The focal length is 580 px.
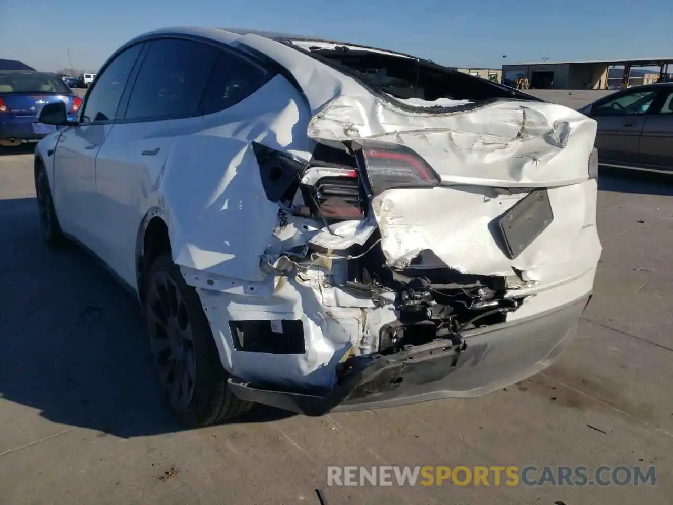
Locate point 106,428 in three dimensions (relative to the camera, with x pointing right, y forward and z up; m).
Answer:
(-1.10, 2.75, -0.84)

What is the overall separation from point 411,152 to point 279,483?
1460 mm

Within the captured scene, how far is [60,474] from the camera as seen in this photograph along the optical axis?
2.44m

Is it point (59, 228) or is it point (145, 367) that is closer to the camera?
point (145, 367)

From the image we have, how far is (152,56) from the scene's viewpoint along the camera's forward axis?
3570mm

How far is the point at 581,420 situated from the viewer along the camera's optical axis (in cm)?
289

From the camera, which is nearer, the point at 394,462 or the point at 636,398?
the point at 394,462

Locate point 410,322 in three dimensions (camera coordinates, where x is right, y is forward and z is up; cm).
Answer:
(28, 219, -27)

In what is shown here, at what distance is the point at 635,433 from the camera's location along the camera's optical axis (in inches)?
110

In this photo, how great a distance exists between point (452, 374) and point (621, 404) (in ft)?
4.18

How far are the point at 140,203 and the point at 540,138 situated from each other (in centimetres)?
191

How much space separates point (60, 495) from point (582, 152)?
2.66 m

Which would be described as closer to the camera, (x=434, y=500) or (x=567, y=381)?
(x=434, y=500)

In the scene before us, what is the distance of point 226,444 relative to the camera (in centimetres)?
265

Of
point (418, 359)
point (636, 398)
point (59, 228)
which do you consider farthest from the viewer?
point (59, 228)

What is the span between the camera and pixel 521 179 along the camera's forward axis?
235cm

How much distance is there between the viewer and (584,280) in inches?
109

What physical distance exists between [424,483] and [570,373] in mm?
1357

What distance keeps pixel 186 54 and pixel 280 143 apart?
1.40 meters

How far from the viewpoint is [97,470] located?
2.47 meters

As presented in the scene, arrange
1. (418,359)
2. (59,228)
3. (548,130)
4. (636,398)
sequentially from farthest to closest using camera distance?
1. (59,228)
2. (636,398)
3. (548,130)
4. (418,359)

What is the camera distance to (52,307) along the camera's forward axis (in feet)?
13.5

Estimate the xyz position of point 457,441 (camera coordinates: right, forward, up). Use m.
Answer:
(0.57, 2.71, -0.89)
